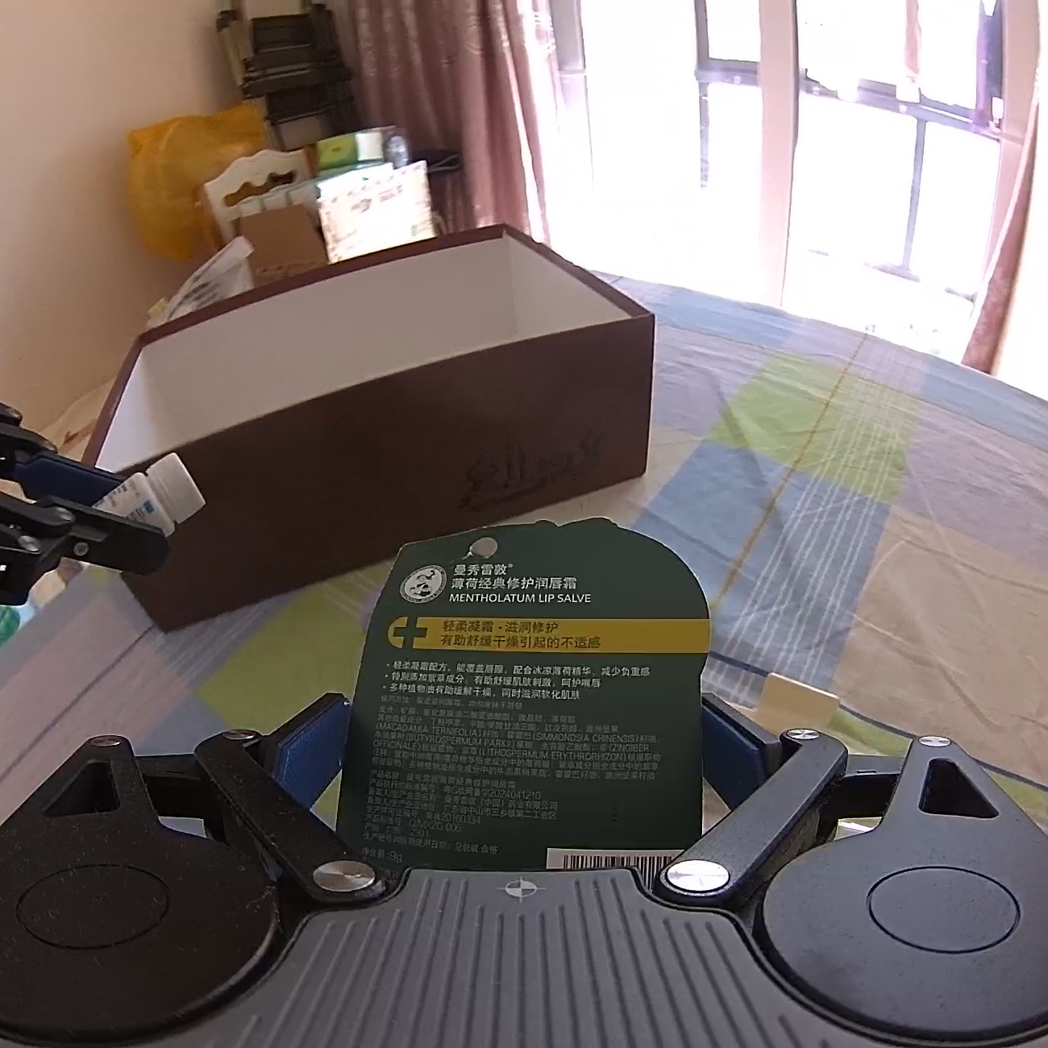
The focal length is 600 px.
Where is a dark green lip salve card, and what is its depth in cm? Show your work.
Position in the image: (528, 707)
Opposite edges: (354, 697), (699, 696)
Size in pixels = sqrt((699 - 354)**2 + (697 - 696)**2) = 345 px
Real size ~ 7.9 cm
Distance from the camera = focal length * real size / size in pixels = 600 * 7.9 / 345 = 13.7 cm
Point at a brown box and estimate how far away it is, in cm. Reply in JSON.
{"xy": [358, 409], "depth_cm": 29.3}
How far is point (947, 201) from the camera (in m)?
1.918
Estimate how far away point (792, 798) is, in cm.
7.3
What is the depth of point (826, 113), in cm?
198.0
